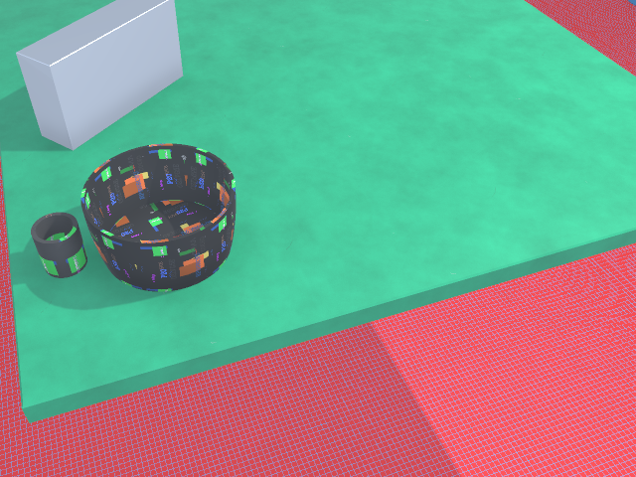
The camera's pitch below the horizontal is 44 degrees.
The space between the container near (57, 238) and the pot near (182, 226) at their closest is 0.4 inches.
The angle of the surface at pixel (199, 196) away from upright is 10 degrees.
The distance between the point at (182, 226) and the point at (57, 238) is 5.5 inches.
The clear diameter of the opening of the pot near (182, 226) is 6.0 inches.
